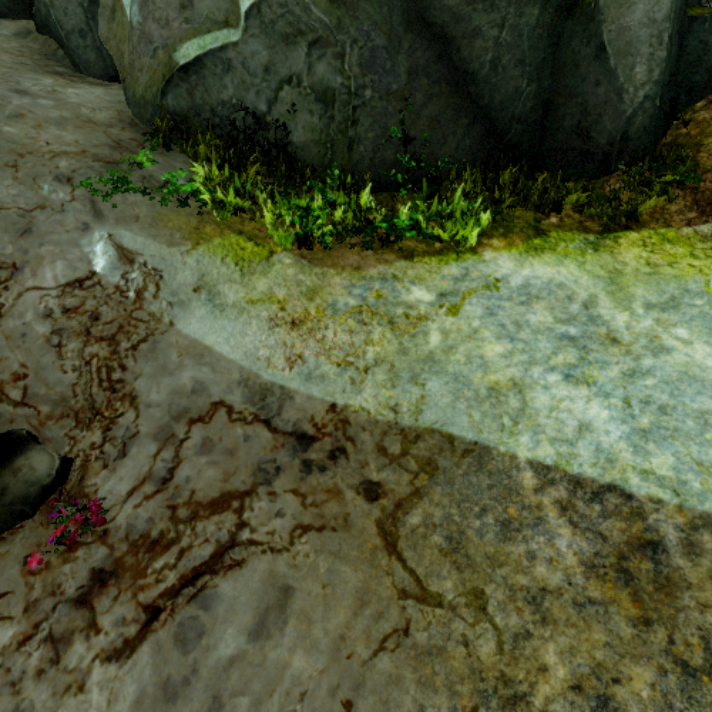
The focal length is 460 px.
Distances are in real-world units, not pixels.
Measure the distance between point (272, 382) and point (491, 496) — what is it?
86.4 inches

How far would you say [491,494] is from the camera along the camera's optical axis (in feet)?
11.5

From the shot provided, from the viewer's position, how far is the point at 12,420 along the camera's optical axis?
4.28 m

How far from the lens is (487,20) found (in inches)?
237

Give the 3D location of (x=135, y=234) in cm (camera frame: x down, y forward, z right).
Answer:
(-151, 555, -268)

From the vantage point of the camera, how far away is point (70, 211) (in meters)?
5.61

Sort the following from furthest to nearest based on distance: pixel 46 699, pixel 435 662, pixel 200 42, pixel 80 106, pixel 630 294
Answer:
pixel 80 106 → pixel 200 42 → pixel 630 294 → pixel 46 699 → pixel 435 662

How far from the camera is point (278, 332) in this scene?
4.76 metres

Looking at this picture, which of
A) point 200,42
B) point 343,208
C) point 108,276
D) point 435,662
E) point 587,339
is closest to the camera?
point 435,662

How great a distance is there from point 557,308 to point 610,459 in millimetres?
1773

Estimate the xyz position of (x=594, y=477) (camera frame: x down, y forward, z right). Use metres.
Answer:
(0.89, 3.37, 1.76)

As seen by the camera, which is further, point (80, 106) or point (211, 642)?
point (80, 106)

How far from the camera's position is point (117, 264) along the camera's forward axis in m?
5.24

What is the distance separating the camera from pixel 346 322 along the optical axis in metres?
4.82

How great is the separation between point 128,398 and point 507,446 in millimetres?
3440

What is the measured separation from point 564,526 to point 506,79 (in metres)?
6.18

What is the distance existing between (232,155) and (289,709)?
6.54 metres

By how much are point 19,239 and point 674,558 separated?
6.90 metres

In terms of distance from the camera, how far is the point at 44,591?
3504 mm

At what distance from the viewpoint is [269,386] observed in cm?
437

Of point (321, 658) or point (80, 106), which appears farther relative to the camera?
point (80, 106)

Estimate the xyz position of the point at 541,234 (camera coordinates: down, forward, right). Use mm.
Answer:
(-1544, 5604, 2338)

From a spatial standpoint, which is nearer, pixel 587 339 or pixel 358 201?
pixel 587 339
